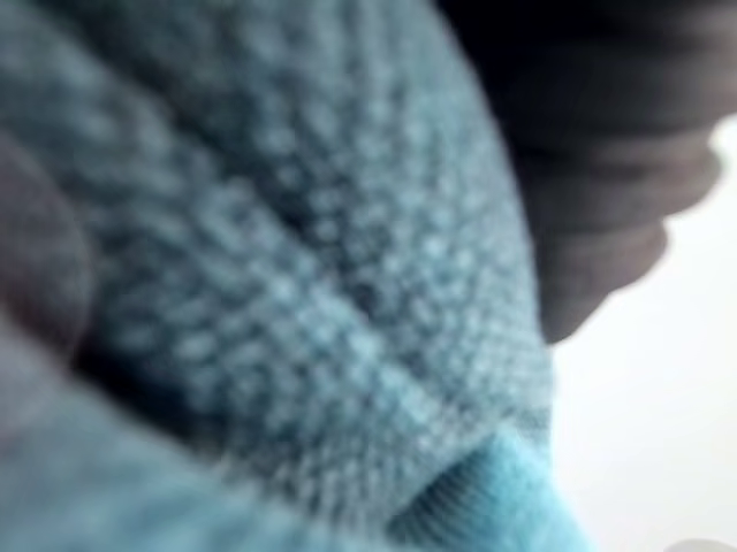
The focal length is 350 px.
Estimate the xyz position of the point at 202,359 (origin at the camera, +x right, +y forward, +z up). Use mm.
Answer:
(-18, 35, -7)

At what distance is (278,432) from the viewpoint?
40 mm

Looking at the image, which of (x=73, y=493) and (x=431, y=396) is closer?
(x=73, y=493)

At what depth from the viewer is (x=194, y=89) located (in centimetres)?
5.0

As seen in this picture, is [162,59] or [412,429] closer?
[162,59]

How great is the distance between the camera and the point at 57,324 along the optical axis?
47mm

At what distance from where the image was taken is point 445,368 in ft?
0.201

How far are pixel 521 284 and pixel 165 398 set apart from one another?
6.2 cm

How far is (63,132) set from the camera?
34mm

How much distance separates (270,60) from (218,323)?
0.091 feet

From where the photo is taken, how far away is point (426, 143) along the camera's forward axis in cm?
4.4

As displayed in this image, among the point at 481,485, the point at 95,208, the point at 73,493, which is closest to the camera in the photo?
the point at 73,493

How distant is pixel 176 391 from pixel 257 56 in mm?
36

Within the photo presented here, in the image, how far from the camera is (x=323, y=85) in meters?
0.039

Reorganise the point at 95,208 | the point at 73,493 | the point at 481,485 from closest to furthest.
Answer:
the point at 73,493 → the point at 95,208 → the point at 481,485

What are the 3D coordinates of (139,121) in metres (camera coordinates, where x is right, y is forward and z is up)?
(-0.033, 0.048, 0.023)

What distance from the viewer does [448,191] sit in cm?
4.8

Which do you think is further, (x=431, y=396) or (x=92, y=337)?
(x=431, y=396)

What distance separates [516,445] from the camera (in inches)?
2.82

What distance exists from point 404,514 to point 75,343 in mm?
62

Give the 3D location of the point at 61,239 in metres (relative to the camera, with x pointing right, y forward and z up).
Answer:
(-0.043, 0.047, 0.007)

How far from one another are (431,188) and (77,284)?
4.8 cm

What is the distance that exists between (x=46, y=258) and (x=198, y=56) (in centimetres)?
4.1
